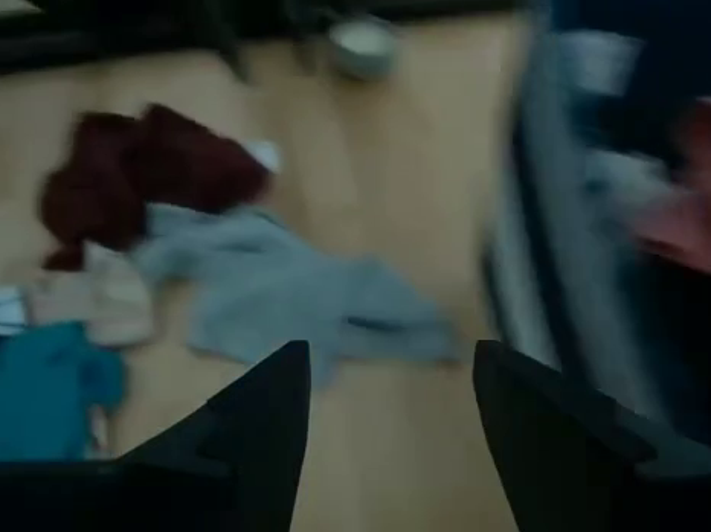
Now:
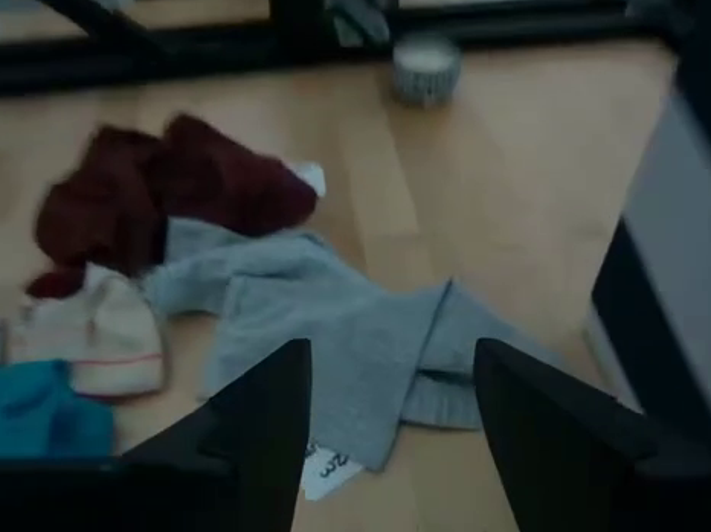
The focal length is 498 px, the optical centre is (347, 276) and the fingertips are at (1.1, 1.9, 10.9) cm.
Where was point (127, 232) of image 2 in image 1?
[114, 212]
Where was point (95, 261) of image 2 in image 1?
[91, 238]
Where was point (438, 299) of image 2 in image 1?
[365, 267]
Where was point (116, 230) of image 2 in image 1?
[106, 213]
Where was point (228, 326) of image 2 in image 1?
[203, 292]
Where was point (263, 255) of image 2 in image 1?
[227, 234]
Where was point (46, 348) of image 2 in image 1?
[64, 311]
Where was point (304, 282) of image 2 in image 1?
[262, 254]
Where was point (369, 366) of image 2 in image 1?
[314, 319]
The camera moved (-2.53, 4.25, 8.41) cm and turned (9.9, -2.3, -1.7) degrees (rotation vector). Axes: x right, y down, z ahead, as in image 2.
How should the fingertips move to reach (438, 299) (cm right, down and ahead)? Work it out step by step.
In image 1: (365, 267)
Lens distortion: small
Corrected for the turn = (365, 267) rotated by (-9.9, 2.3, 1.7) degrees = (384, 355)
Disparity in y = 355 − 299 = 56 px
Pixels from centre = 355 − 276 = 79 px
Depth = (focal length × move down − pixels from centre × move ahead) / disparity = (498 × 4.25 − 79 × 8.41) / 56 = (2116.5 − 664.39) / 56 = 1452.11 / 56 = 25.9 cm
Right of the camera = (x − centre x) × depth / focal length = (438 − 347) × 25.9 / 498 = 4.7 cm
Down from the camera = (y − centre y) × depth / focal length = (299 − 276) × 25.9 / 498 = 1.2 cm
From the fingertips = (right, down, depth) − fingertips = (4.7, 1.2, 25.9) − (1.1, 1.9, 10.9) = (3.6, -0.7, 15.0) cm
Between the fingers? no
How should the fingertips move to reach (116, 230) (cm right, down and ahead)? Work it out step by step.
In image 1: (106, 213)
Lens distortion: small
Corrected for the turn = (106, 213) rotated by (-9.9, 2.3, 1.7) degrees = (133, 293)
Disparity in y = 293 − 230 = 63 px
Pixels from centre = 293 − 276 = 17 px
Depth = (focal length × move down − pixels from centre × move ahead) / disparity = (498 × 4.25 − 17 × 8.41) / 63 = (2116.5 − 142.97) / 63 = 1973.53 / 63 = 31.3 cm
Right of the camera = (x − centre x) × depth / focal length = (116 − 347) × 31.3 / 498 = -14.5 cm
Down from the camera = (y − centre y) × depth / focal length = (230 − 276) × 31.3 / 498 = -2.9 cm
From the fingertips = (right, down, depth) − fingertips = (-14.5, -2.9, 31.3) − (1.1, 1.9, 10.9) = (-15.6, -4.8, 20.4) cm
Between the fingers? no
